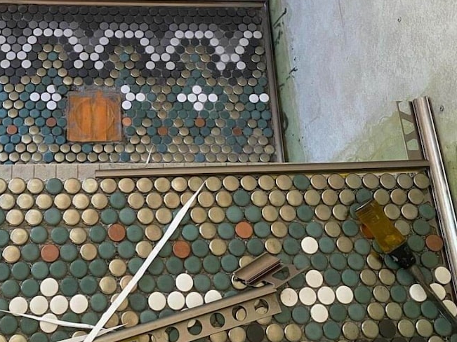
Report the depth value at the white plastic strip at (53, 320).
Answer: 839 mm.
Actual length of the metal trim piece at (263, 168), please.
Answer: 410 mm.
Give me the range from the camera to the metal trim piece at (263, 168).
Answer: 918 mm.
